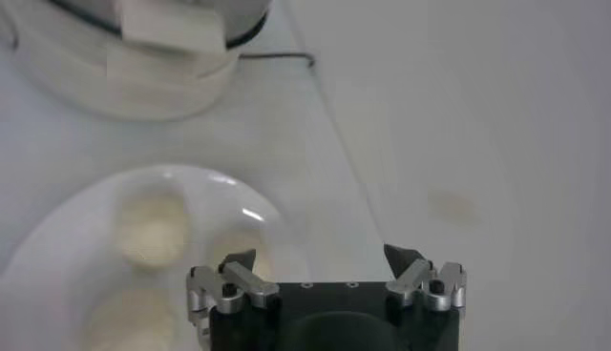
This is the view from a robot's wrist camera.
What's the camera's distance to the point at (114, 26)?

25.1 centimetres.

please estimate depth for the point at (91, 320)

30.2 centimetres.

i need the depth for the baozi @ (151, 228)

36.6 centimetres.

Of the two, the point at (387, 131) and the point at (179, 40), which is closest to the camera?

The point at (179, 40).

